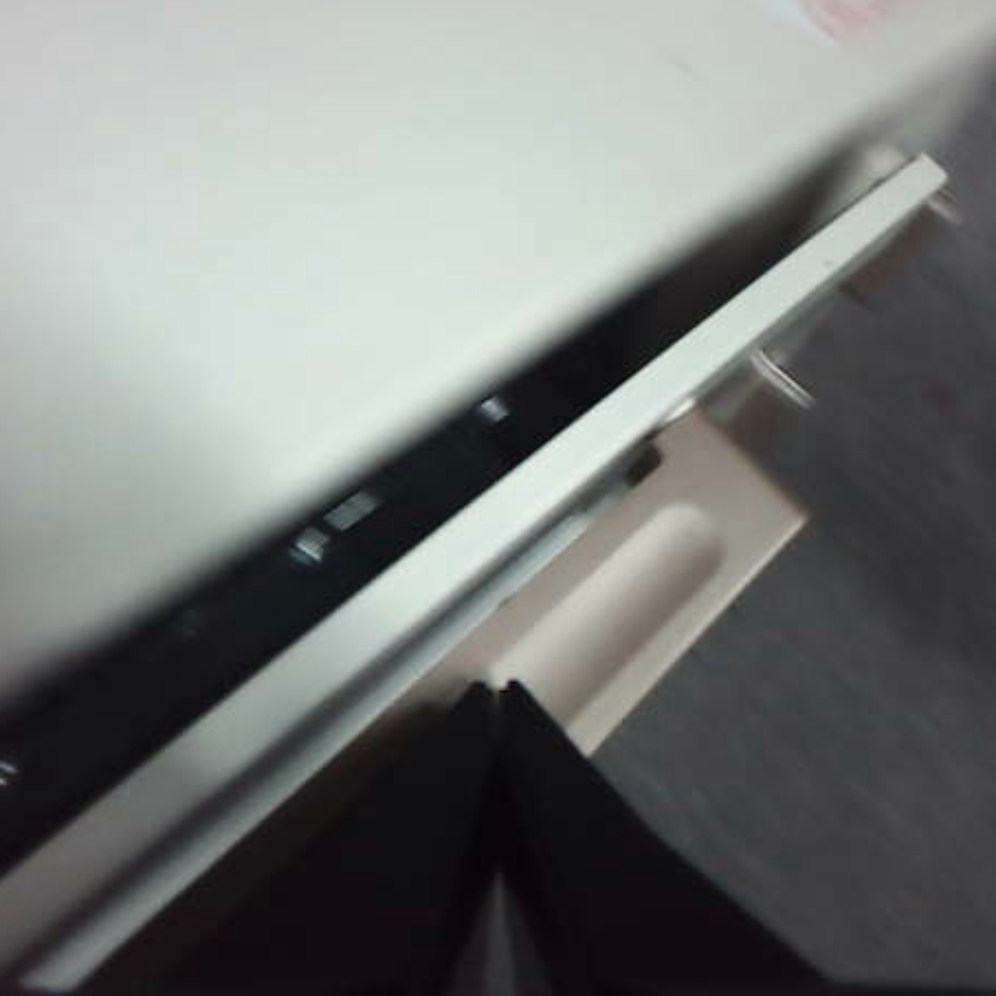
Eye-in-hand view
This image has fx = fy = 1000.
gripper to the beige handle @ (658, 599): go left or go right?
That's right.

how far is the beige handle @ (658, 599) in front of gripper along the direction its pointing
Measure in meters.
0.018 m more.

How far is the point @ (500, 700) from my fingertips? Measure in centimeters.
Something like 1.0 cm.

